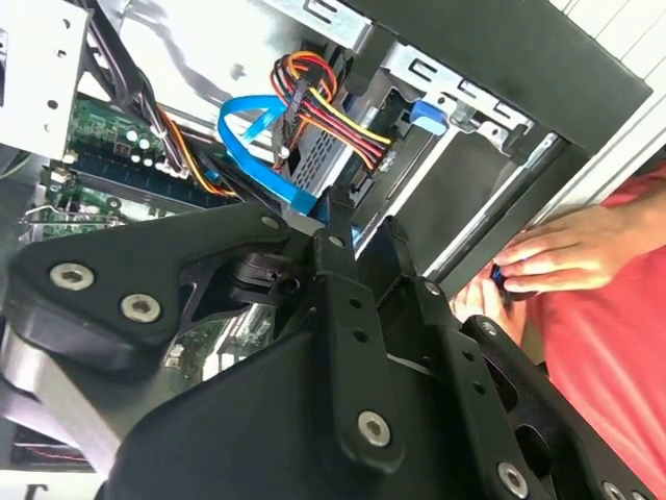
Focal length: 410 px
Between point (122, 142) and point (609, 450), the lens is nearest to point (609, 450).
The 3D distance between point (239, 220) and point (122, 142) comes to 0.259 m.
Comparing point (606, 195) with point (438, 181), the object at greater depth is point (606, 195).
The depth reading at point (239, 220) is 0.110 m.
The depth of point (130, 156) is 0.323 m.
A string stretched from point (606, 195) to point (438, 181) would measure 0.316 m.
